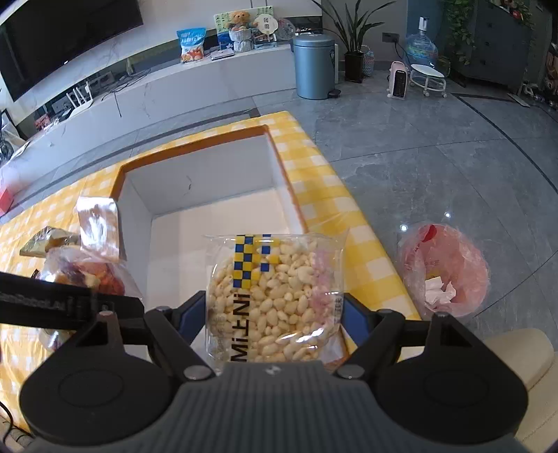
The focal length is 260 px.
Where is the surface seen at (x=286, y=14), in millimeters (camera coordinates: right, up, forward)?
(71, 1479, 1286)

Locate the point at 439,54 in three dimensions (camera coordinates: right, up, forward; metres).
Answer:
(1.363, 1.506, 1.454)

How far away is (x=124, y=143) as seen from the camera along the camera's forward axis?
138.8 cm

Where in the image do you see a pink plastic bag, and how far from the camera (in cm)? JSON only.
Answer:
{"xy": [446, 268], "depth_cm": 52.0}

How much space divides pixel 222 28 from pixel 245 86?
46.4cm

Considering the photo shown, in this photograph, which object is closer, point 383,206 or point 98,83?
point 383,206

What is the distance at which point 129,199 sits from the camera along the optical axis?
31.8cm

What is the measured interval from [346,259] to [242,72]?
151.1 centimetres

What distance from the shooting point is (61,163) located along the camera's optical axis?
139.1cm

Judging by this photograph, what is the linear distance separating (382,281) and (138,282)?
30.1cm

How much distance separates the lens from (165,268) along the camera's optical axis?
0.33 m

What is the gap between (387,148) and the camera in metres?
1.07

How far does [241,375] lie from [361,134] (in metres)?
1.29

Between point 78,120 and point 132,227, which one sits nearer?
point 132,227

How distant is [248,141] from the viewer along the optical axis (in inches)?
12.96

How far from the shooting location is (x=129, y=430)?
3.3 centimetres

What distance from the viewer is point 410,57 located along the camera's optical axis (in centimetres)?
147.8

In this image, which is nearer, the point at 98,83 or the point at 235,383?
the point at 235,383
